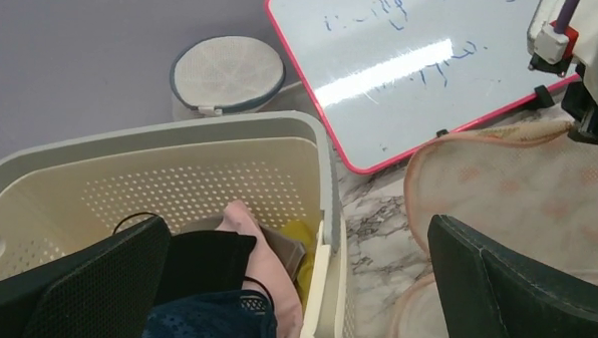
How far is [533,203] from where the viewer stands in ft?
1.347

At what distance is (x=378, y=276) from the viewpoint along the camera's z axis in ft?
1.543

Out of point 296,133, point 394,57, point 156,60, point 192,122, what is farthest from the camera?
point 156,60

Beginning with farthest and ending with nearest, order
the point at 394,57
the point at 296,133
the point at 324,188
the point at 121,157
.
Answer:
the point at 394,57 → the point at 121,157 → the point at 296,133 → the point at 324,188

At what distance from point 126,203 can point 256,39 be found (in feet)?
1.009

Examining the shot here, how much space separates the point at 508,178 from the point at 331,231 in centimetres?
21.0

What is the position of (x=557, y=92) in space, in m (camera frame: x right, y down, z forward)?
(0.351, -0.103, 0.571)

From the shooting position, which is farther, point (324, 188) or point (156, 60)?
point (156, 60)

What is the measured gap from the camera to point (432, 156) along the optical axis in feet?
1.315

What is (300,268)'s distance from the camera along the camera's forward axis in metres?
0.428

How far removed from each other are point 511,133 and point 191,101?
392 mm

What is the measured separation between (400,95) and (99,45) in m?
0.437

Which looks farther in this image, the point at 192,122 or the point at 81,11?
the point at 81,11

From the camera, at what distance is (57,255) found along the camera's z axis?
518 millimetres

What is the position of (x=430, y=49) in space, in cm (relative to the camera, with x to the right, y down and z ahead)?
(17.8, -16.0, 57.5)

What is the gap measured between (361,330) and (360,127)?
243 millimetres

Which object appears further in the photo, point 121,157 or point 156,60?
point 156,60

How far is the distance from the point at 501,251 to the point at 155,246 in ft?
0.326

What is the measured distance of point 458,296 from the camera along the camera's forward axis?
118mm

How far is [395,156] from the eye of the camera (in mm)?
532

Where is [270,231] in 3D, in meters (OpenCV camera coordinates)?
(-0.029, 0.064, 0.449)

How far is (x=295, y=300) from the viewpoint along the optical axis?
1.346ft

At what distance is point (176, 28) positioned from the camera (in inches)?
25.80
